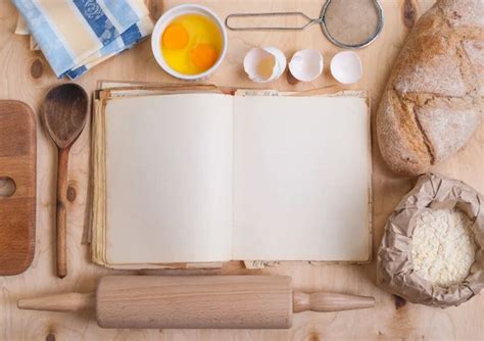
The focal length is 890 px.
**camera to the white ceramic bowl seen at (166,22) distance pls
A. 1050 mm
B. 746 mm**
A.

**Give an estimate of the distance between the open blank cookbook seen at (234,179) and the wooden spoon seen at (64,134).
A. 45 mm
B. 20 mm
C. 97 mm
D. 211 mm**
D.

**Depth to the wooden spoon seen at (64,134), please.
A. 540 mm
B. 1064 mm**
B.

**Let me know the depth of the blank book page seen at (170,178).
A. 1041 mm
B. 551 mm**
A.

